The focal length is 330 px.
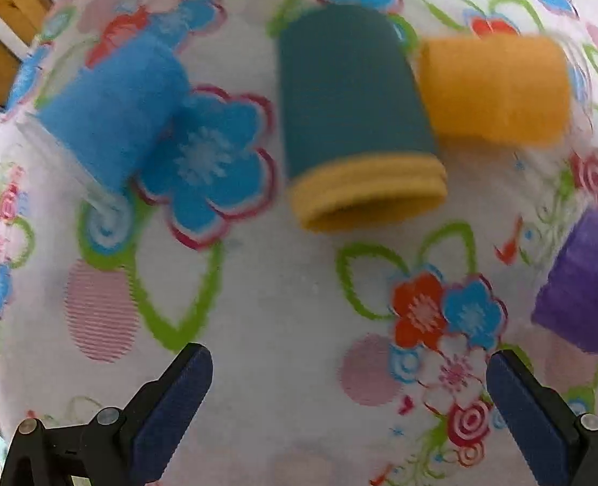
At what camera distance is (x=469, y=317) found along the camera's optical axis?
154 millimetres

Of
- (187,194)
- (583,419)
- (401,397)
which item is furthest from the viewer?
(187,194)

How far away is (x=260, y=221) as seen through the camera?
168 mm

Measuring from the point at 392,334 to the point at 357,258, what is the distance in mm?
42

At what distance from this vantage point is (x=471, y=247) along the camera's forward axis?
6.30 inches

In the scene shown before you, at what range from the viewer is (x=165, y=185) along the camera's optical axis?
0.570 ft

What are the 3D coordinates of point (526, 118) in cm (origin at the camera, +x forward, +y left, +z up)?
(12.2, -10.6, 6.1)

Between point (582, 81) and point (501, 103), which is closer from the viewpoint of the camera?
point (501, 103)

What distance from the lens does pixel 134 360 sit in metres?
0.159

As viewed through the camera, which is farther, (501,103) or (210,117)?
(210,117)

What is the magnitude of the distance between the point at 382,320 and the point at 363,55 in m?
0.124

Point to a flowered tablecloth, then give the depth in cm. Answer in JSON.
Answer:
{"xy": [289, 307], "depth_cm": 16.0}

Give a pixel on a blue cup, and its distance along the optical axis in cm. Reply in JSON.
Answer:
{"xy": [111, 107], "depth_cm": 12.7}

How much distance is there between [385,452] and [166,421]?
122 mm

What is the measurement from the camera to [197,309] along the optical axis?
162mm

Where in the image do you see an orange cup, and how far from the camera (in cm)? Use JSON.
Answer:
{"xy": [495, 90], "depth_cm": 12.1}

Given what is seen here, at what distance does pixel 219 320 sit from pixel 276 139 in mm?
99

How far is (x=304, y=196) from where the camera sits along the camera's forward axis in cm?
12.2

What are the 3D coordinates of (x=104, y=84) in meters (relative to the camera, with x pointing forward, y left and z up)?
(0.124, 0.095, 0.074)

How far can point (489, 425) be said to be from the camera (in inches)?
5.63
